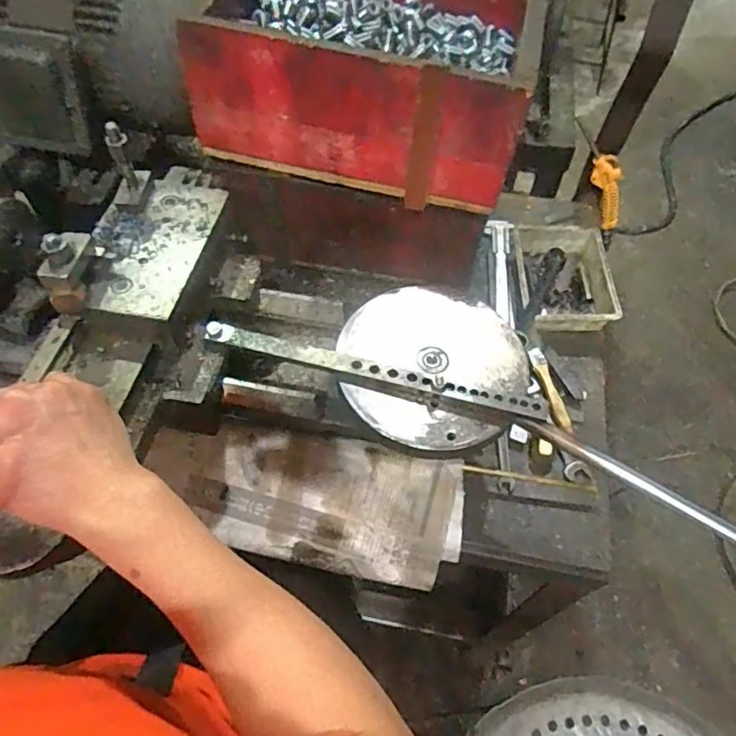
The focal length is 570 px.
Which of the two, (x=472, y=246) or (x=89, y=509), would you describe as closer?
(x=89, y=509)

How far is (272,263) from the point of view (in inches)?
32.54

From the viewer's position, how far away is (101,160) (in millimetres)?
766

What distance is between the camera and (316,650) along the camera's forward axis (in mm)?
313

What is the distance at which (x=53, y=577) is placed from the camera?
4.166 ft

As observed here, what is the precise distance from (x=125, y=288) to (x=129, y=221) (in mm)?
89

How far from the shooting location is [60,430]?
0.33m

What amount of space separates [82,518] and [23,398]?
0.08 m

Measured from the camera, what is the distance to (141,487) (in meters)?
0.33

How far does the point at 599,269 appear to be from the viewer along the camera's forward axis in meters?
0.81

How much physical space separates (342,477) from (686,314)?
1.59 metres

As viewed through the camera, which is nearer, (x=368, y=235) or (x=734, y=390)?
(x=368, y=235)

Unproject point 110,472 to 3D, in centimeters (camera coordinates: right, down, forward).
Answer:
(-15.0, 6.1, 33.3)

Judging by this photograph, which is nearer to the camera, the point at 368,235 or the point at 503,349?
the point at 503,349

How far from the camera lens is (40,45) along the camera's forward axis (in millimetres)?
651

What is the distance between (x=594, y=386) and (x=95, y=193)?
0.72 meters

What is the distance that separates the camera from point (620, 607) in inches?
50.02

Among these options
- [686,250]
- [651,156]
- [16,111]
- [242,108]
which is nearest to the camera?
[242,108]

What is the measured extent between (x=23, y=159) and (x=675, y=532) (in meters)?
1.49

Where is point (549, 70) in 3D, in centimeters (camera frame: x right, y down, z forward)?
(37.6, -61.3, 116.9)

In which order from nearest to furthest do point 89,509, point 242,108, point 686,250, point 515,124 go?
point 89,509, point 515,124, point 242,108, point 686,250

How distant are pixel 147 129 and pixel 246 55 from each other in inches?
10.89

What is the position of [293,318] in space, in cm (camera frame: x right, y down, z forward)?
(-8.3, -5.6, 63.5)
